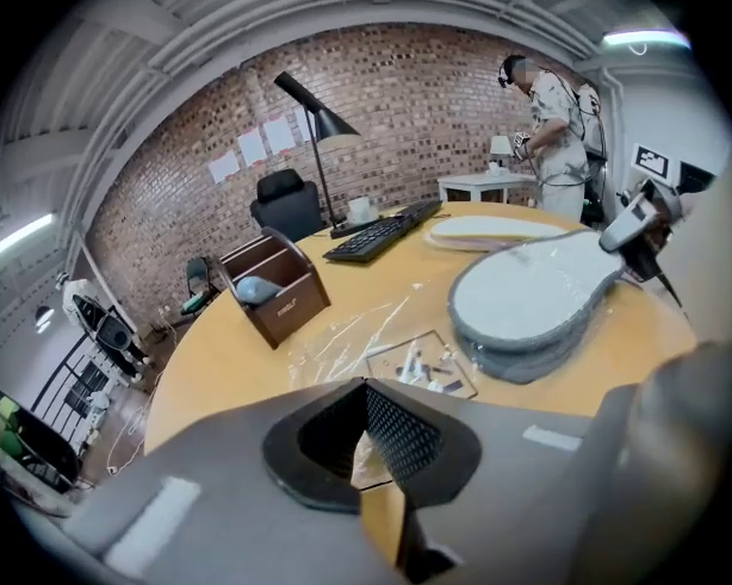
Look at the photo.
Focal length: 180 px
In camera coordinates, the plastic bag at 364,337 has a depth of 8in.
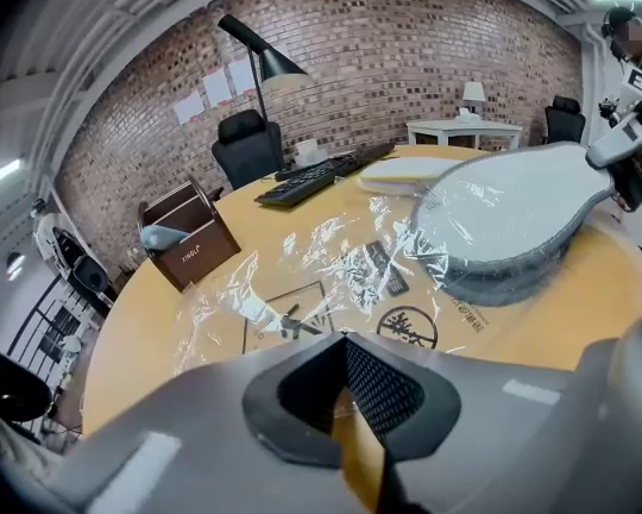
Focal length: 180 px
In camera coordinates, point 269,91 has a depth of 45in.
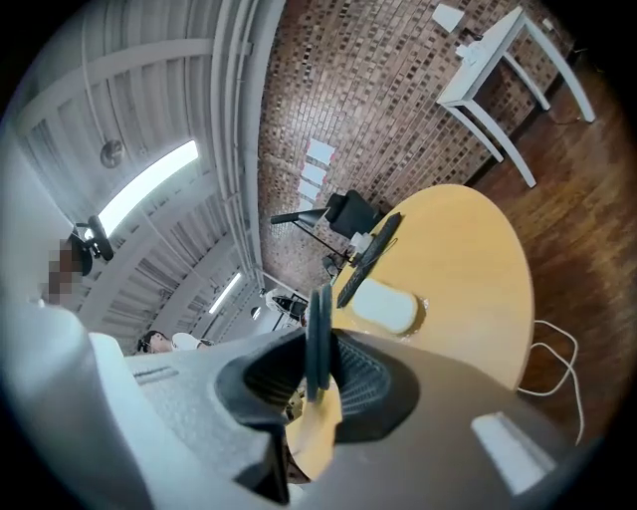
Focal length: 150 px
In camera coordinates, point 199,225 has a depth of 88in.
